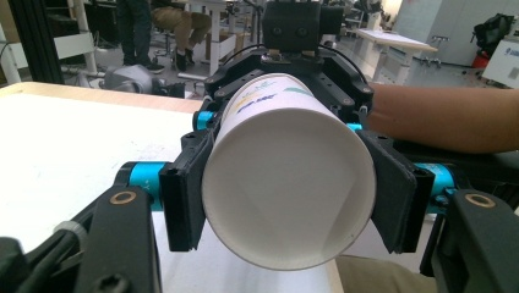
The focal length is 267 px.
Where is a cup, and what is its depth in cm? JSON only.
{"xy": [287, 177], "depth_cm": 8.3}
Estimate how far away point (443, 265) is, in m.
0.07
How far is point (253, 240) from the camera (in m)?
0.09
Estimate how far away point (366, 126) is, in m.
0.17
